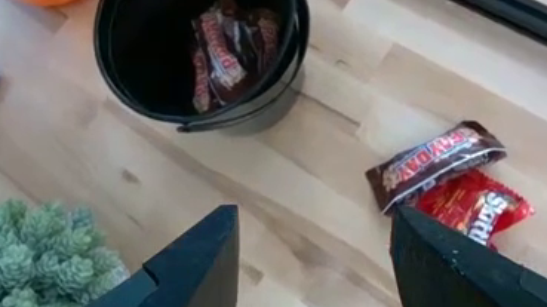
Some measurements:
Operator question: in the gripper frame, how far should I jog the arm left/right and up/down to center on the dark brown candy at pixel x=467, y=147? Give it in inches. 4.8 in to the right; 2.5 in down
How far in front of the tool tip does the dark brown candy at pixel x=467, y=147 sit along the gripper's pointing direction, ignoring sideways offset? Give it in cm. 23.1 cm
